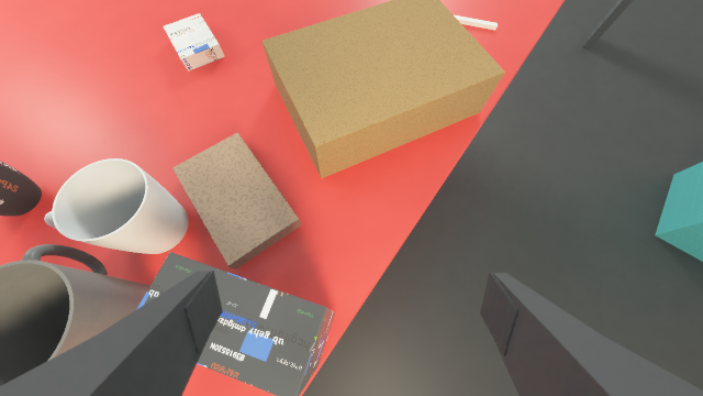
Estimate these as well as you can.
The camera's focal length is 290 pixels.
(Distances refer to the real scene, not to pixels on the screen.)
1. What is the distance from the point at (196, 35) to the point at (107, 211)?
296mm
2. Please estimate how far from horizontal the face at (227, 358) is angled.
0°
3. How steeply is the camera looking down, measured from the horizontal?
67°
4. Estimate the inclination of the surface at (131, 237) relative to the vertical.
3°
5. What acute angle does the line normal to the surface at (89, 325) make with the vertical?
89°
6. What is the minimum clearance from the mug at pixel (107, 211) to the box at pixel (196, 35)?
213mm
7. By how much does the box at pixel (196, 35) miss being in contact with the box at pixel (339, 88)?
103mm
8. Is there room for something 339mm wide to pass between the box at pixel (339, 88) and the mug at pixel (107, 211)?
Nope
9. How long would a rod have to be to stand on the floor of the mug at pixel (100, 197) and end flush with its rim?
88mm
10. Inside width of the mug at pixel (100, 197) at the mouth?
78mm
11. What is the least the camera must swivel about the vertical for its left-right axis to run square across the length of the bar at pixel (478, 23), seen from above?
77°
